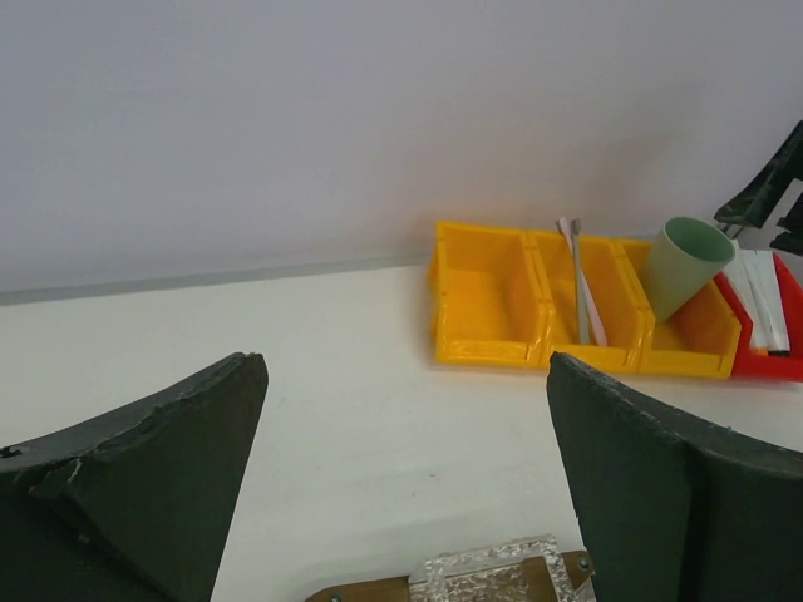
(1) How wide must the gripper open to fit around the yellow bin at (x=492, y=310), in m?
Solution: 0.127
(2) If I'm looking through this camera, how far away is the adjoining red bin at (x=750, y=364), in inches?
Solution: 23.1
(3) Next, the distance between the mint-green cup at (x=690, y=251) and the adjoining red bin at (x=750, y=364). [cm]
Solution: 15.3
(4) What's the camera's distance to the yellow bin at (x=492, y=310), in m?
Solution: 0.637
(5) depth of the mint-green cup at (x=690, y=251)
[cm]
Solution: 61.5
